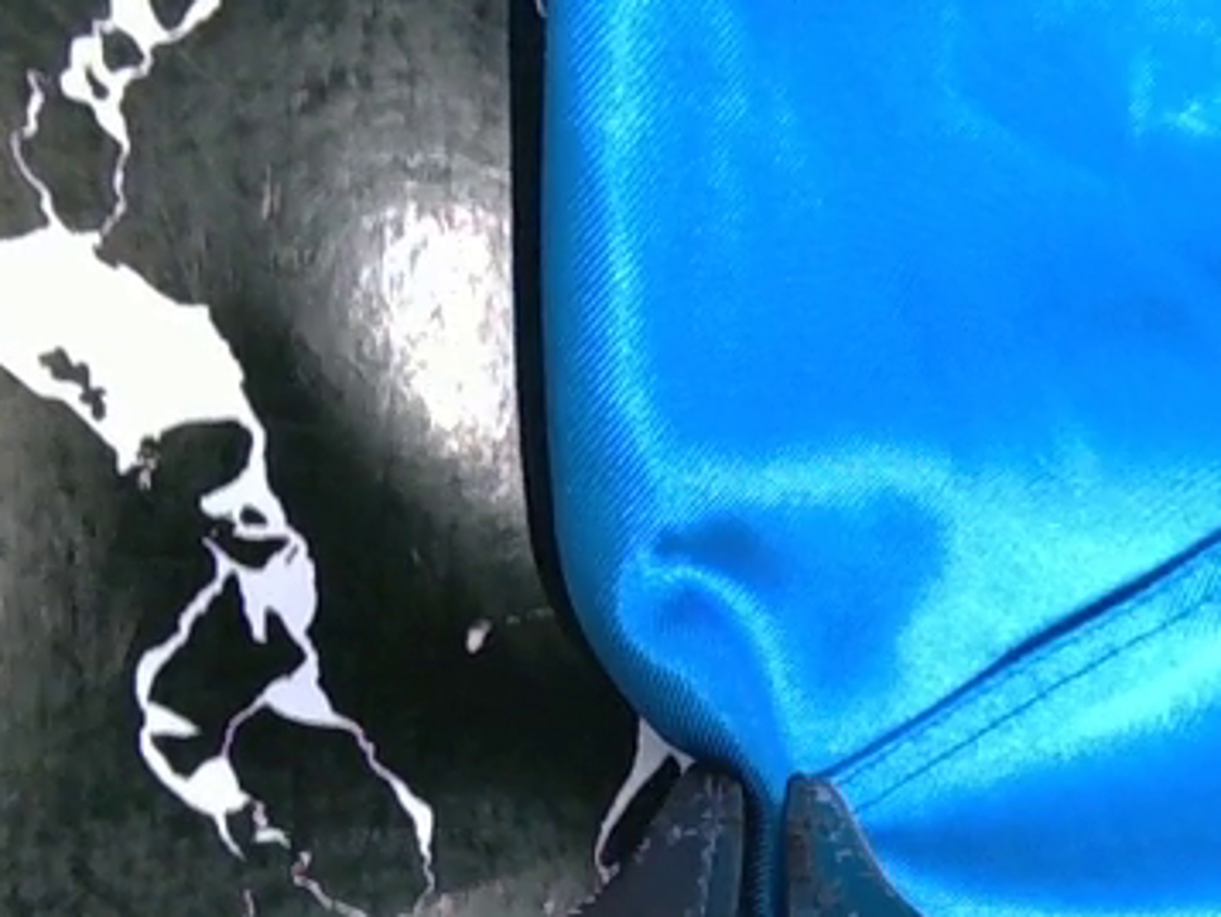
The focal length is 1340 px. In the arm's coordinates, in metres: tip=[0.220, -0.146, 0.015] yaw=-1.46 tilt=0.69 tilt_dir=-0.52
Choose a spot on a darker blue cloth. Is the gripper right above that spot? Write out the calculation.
Darker blue cloth: at (1215, 302)
Where the gripper would land: (774, 804)
Error right in the image ~ 0.059 m
Error up in the image ~ 0.053 m
Image right, in the arm's axes = (cos(yaw), sin(yaw)) = (cos(-1.46), sin(-1.46)) = (0.111, -0.994)
Image up, in the arm's axes = (-sin(yaw), cos(yaw)) = (0.994, 0.111)
Move = error right * image right + error up * image up = 0.059 * (0.111, -0.994) + 0.053 * (0.994, 0.111) = (0.059, -0.053) m
Target = tip + move = (0.220, -0.146) + (0.059, -0.053) = (0.279, -0.199) m
Length of the move = sqrt(0.059**2 + (-0.053)**2) = 0.079 m
Lined up (within 0.02 m)? 0.079 >= 0.02, so no
